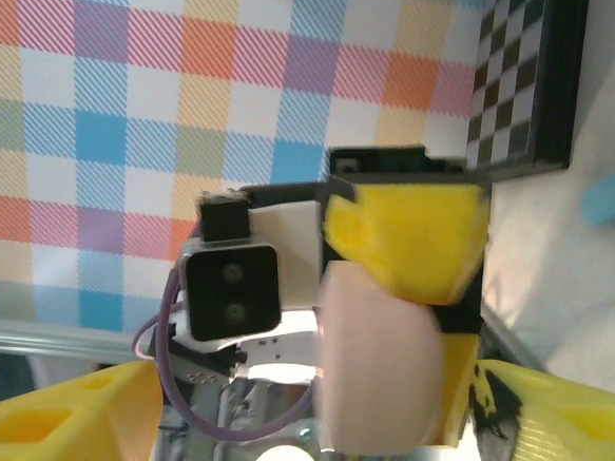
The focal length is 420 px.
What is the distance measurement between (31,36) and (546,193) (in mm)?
814

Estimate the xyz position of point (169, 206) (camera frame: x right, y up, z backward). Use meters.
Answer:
(-0.258, 0.045, -0.772)

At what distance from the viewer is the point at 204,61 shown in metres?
0.694

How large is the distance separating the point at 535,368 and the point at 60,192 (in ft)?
2.649

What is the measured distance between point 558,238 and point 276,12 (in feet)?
1.768

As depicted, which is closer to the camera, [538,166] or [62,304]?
[538,166]

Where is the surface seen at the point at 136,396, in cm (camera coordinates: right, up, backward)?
(-3.3, -3.2, -8.0)

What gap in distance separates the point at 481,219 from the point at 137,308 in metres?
0.840

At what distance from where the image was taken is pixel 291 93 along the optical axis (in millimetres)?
715

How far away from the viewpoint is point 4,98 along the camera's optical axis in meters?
0.705

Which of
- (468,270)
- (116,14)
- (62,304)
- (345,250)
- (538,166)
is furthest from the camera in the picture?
(62,304)

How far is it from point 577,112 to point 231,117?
0.514 metres

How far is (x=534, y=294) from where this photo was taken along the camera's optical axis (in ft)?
1.631

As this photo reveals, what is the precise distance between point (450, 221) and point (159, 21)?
28.19 inches

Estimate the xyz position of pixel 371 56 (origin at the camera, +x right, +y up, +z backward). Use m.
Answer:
(0.110, 0.296, -0.700)

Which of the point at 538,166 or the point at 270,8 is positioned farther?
the point at 270,8

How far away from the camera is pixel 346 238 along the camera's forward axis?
0.446 feet

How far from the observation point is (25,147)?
28.83 inches

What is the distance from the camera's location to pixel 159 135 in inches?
28.76

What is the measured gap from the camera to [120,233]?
787 millimetres

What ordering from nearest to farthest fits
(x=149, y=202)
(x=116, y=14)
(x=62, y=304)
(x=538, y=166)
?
1. (x=538, y=166)
2. (x=116, y=14)
3. (x=149, y=202)
4. (x=62, y=304)

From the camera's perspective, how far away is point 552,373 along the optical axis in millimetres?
451

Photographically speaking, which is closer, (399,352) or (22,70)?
(399,352)
